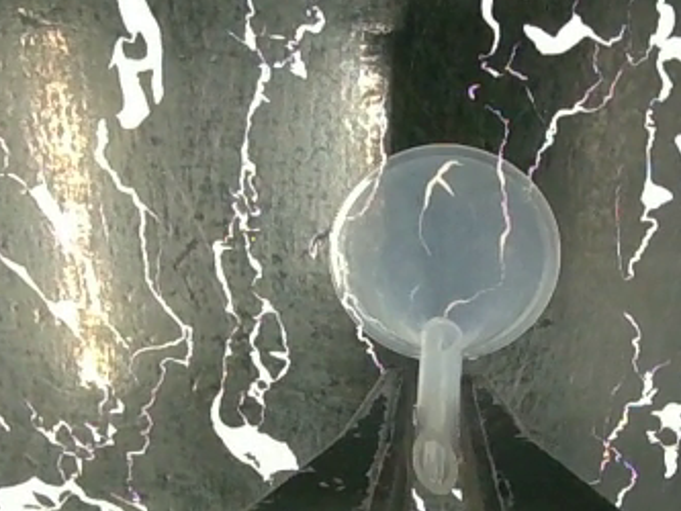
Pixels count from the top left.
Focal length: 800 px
The estimated depth of the point at (567, 336) from the camera is 22.6 centimeters.
The point at (150, 27) and the point at (180, 31) are 0.8 centimeters apart.
Going straight from the point at (567, 336) to the point at (230, 99) covers 11.4 centimeters.
A string stretched from the point at (352, 477) to the point at (350, 54) would measure 13.8 centimeters.
